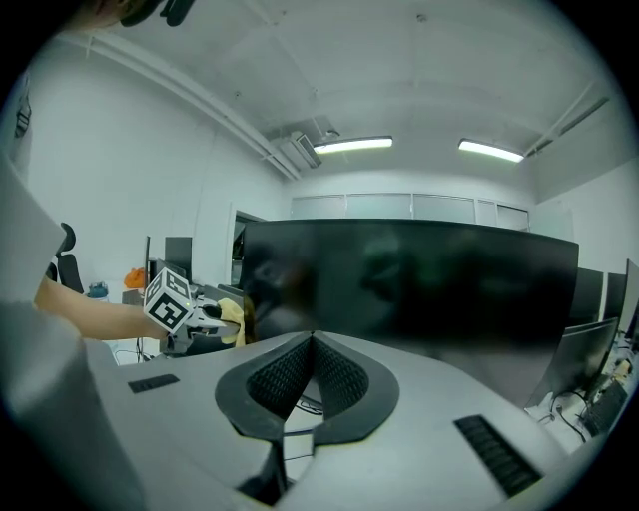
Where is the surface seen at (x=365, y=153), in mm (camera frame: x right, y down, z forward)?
(958, -2039, 2562)

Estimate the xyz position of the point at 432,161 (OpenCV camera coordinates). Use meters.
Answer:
(2.117, -1.750, 2.093)

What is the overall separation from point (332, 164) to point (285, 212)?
1.444 m

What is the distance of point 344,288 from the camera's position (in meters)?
0.209

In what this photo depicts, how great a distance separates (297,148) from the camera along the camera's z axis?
7.826ft

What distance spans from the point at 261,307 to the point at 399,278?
255 millimetres

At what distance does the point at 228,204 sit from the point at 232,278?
1.241 m

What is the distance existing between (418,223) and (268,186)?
316.4 cm

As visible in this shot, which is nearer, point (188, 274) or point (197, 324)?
point (197, 324)

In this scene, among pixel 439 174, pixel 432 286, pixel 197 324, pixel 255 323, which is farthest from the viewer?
pixel 439 174

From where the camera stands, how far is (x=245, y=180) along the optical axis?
7.429 ft

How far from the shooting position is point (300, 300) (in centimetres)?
24.3

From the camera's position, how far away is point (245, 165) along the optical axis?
2202mm

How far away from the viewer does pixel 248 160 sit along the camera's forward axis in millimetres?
2240

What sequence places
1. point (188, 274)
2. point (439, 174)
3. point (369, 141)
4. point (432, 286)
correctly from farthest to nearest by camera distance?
1. point (439, 174)
2. point (369, 141)
3. point (188, 274)
4. point (432, 286)

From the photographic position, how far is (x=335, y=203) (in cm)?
280.5

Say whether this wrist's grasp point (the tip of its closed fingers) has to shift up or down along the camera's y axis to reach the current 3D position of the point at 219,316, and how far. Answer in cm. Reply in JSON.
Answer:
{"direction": "down", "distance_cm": 8.8}

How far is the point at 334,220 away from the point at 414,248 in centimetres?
11.4

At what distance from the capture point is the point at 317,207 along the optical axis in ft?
9.696

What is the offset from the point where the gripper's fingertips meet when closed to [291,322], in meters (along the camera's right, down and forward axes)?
(-0.039, 0.065, 0.146)

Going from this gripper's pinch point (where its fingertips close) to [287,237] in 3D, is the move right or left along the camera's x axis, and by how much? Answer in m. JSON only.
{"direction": "left", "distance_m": 0.044}

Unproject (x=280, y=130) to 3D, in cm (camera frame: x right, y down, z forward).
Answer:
(-72.0, -245.0, 238.0)

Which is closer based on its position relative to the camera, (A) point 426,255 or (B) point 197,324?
(A) point 426,255

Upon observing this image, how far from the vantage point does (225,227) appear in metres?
2.061

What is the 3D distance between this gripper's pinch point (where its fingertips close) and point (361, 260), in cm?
12.2

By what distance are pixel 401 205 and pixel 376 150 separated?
1224 millimetres

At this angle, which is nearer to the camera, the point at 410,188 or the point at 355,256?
the point at 355,256
